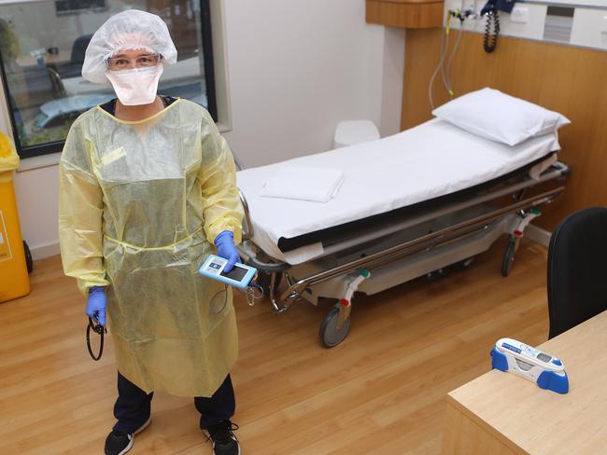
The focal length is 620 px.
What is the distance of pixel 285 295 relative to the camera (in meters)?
2.52

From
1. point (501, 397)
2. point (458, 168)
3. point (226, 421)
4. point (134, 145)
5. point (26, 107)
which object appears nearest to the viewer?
point (501, 397)

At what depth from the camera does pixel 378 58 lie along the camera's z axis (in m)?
4.15

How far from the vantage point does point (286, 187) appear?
2688mm

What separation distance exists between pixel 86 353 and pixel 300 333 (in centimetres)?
96

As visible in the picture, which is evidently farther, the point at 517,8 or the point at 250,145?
the point at 250,145

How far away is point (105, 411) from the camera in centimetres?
244

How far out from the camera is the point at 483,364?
2645 millimetres

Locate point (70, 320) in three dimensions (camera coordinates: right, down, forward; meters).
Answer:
(-1.12, 0.45, 3.00)

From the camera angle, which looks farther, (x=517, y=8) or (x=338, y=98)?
(x=338, y=98)

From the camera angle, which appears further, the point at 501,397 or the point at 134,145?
the point at 134,145

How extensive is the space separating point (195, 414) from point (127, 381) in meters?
0.37

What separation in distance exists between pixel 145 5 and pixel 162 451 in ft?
8.45

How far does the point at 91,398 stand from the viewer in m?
2.50

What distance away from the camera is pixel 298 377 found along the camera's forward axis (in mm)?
2596

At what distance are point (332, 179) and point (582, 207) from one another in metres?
1.48

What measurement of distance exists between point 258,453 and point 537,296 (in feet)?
5.47

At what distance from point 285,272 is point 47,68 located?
1982 millimetres

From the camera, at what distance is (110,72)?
1771mm

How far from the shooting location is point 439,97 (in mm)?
4047

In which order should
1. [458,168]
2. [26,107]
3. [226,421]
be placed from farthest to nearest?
[26,107] → [458,168] → [226,421]

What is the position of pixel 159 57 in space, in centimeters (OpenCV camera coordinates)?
(-42, -50, 182)

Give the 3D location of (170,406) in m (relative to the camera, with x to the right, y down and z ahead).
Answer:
(-0.53, 0.71, 2.46)
